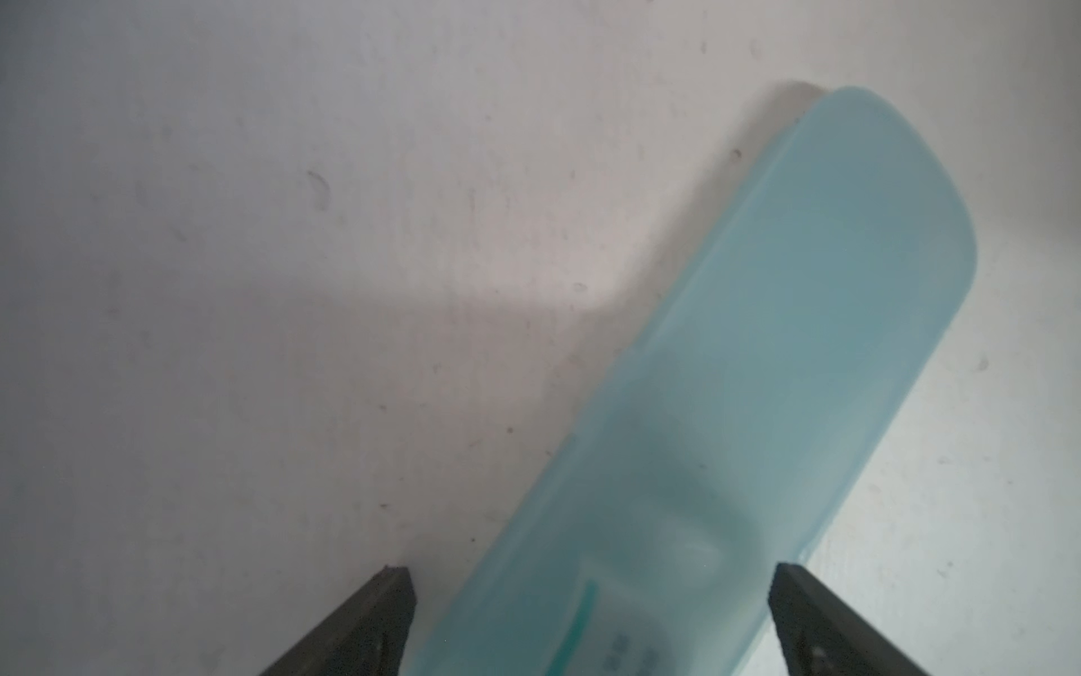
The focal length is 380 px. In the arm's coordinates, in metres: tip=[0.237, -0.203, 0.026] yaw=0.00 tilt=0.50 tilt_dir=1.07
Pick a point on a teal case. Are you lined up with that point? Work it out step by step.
Teal case: at (760, 351)
Where the gripper would land: (563, 550)
Gap right in the image ≈ 0.063 m
Gap up in the image ≈ 0.053 m
Image right, in the arm's axes = (cos(yaw), sin(yaw)) = (cos(0.00), sin(0.00)) = (1.000, 0.000)
Image up, in the arm's axes = (-sin(yaw), cos(yaw)) = (0.000, 1.000)
Move = gap right × image right + gap up × image up = 0.063 × (1.000, 0.000) + 0.053 × (0.000, 1.000) = (0.063, 0.053) m
Target = tip + move = (0.237, -0.203) + (0.063, 0.053) = (0.300, -0.150) m
Distance to move = √(0.063² + 0.053²) = 0.082 m
Lined up (within 0.02 m)? 0.082 ≥ 0.02, so no
